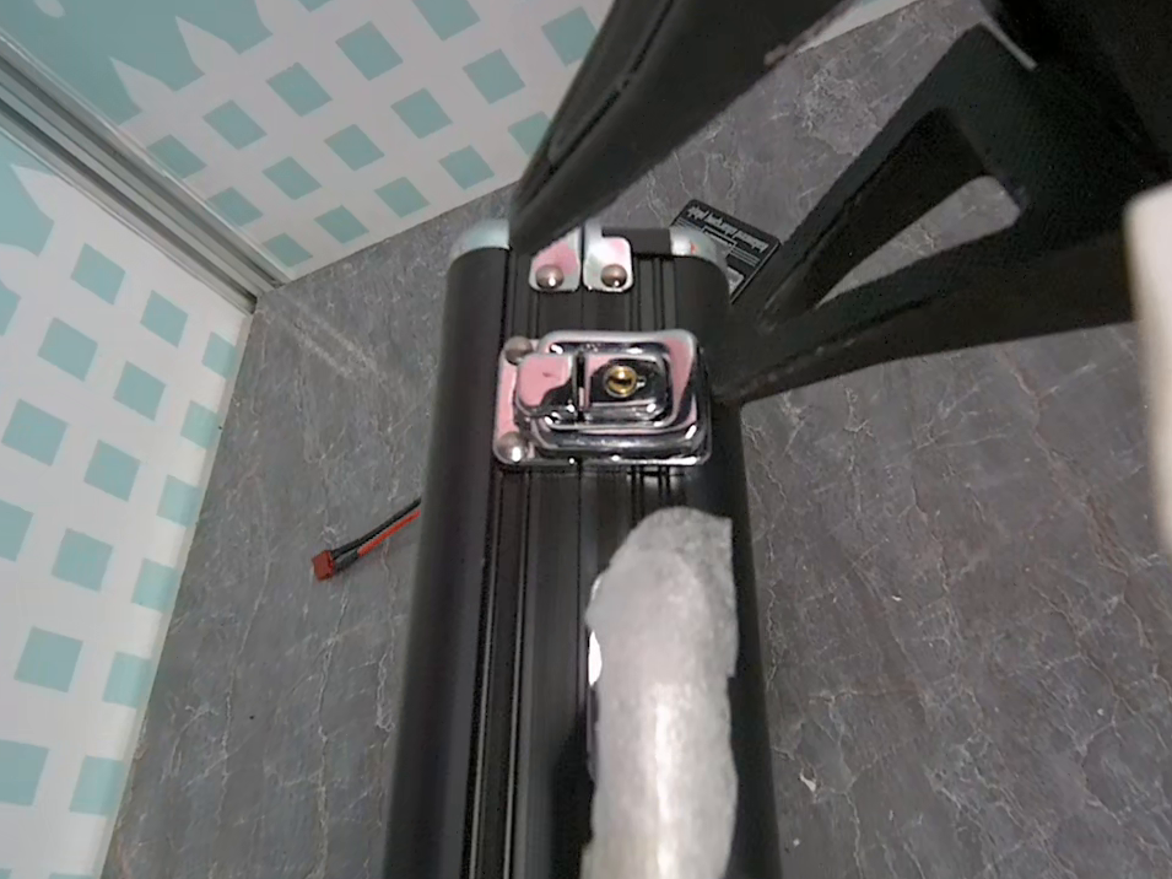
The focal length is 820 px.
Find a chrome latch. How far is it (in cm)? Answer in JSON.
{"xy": [601, 394], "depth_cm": 15.0}
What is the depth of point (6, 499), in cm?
48.4
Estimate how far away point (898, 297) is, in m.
0.13
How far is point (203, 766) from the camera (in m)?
0.45
